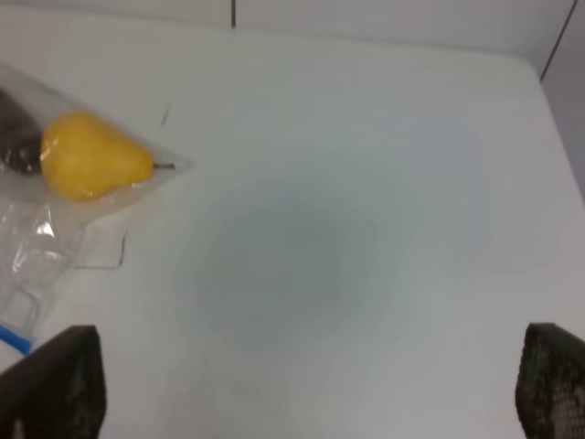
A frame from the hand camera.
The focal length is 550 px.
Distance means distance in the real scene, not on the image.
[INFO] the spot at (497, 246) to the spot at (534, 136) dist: 17.6 cm
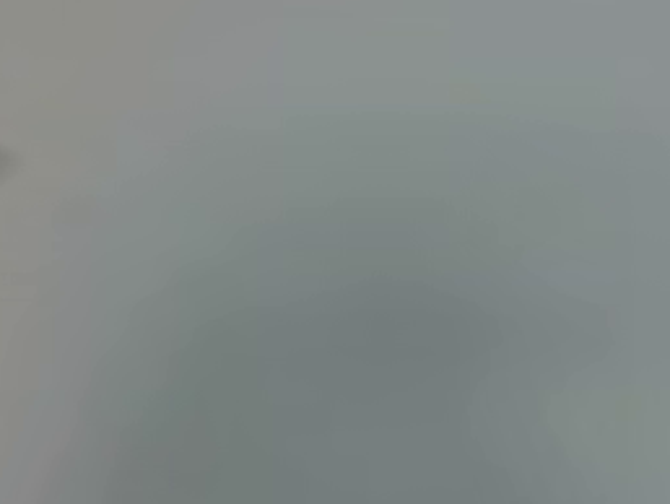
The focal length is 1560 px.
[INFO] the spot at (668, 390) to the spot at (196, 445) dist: 14.1 cm
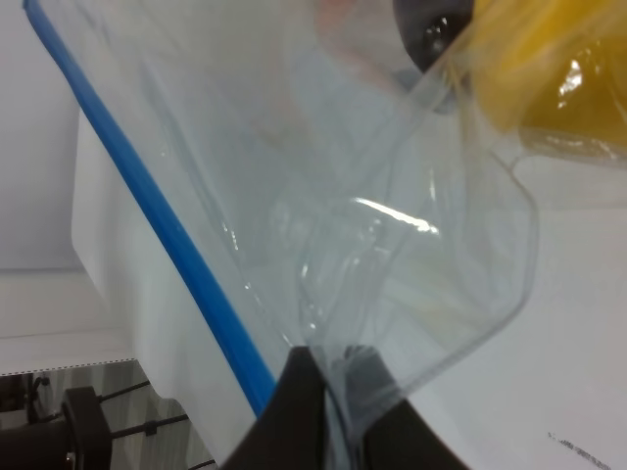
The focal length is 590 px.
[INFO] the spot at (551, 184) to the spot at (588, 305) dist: 4.1 cm
